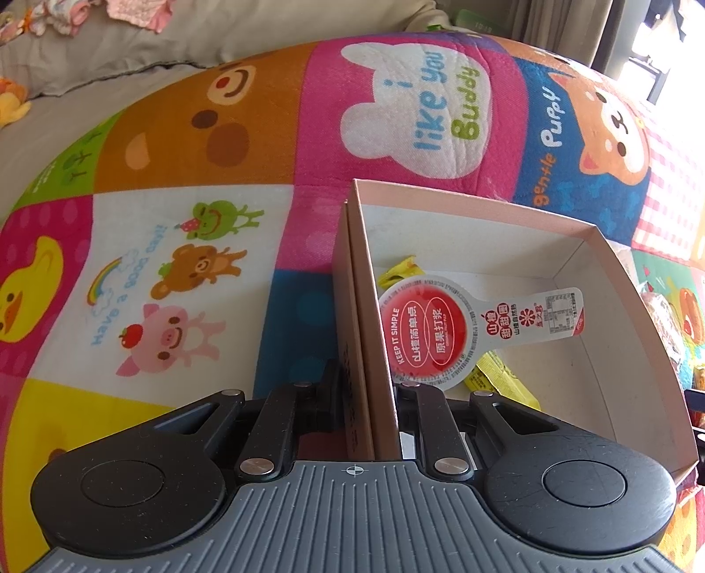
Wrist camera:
the spot at <631, 173> depth from viewpoint: 264 mm
estimated depth of the spot at <409, 413>: 93 mm
the open pink box @ <573, 229> or the yellow bar @ <498, 375> nearer camera: the yellow bar
